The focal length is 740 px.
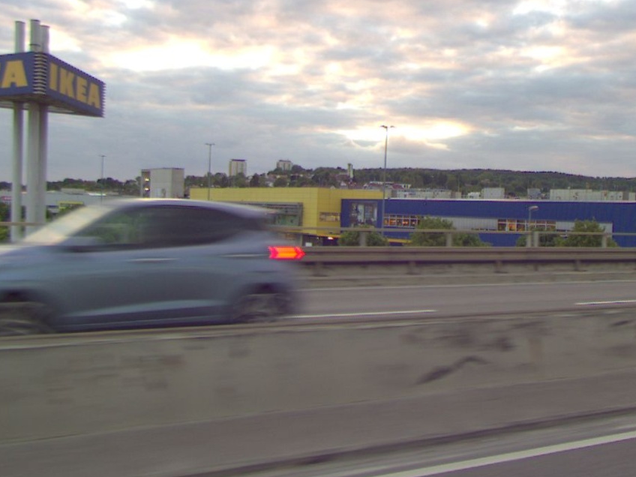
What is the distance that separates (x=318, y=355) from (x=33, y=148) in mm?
60353

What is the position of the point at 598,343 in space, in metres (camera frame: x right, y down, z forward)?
(2.64, 0.95, 6.69)

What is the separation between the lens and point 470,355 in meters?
6.07

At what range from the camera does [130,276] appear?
7.54m

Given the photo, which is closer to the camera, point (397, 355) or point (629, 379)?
point (397, 355)

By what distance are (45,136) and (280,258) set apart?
194 ft

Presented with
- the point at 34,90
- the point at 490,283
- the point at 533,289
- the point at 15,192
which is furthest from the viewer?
the point at 15,192

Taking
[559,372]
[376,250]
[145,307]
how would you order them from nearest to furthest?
[559,372] → [145,307] → [376,250]

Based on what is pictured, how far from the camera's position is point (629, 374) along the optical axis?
6.70 metres

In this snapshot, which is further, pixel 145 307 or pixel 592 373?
pixel 145 307

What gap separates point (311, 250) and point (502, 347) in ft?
9.28

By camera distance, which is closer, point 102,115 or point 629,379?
point 629,379

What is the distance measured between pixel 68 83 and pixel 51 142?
493 centimetres

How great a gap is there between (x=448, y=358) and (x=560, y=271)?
13556 millimetres

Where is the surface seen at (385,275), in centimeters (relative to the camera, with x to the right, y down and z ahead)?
(82, 43, 872)

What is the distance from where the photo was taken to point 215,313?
312 inches

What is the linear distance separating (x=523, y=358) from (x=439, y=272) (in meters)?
10.9

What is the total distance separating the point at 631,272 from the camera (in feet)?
62.2

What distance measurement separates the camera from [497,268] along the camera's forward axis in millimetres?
17866

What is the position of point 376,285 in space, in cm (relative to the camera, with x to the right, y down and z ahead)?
(73, 55, 897)

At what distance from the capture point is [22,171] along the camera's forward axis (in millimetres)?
62291

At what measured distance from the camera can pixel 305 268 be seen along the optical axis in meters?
8.29

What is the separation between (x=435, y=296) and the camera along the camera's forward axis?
534 inches
